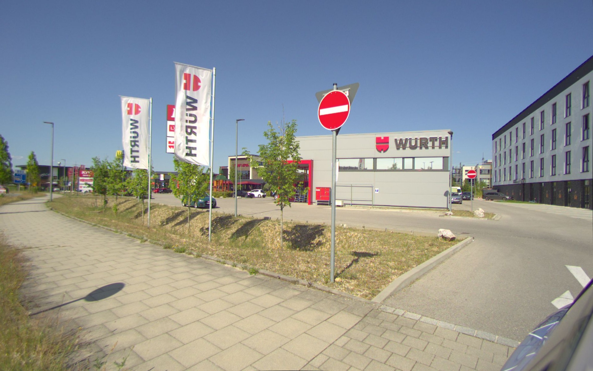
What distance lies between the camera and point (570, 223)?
51.4 feet

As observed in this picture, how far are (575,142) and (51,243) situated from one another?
1793 inches

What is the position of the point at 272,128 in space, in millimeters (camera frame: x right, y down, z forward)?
(-740, -1889, 11233)

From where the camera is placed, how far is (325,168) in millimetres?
30261

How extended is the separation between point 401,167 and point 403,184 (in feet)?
4.95

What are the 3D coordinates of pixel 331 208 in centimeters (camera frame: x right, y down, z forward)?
(322, 213, 2531)

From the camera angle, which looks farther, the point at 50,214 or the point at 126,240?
the point at 50,214

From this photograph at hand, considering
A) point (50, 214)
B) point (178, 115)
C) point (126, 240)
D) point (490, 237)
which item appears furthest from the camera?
point (50, 214)

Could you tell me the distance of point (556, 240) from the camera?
1058 cm

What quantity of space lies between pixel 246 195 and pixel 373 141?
28791 mm

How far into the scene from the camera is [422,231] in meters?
12.1

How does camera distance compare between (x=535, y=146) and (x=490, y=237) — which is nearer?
(x=490, y=237)

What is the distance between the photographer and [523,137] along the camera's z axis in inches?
2012

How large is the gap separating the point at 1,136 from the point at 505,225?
147 ft

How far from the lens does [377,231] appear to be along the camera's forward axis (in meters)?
13.0

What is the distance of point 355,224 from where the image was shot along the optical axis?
14.9 metres

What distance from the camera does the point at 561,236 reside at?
11.8 meters

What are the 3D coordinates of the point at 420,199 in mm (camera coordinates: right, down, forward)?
(11165, 1506, 26826)

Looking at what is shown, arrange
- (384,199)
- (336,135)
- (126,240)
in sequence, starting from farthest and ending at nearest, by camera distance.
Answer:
1. (336,135)
2. (384,199)
3. (126,240)

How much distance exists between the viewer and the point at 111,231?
9257 mm

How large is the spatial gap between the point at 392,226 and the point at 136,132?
14.8 meters

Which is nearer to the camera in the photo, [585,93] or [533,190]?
[585,93]

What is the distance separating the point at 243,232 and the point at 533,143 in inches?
1990
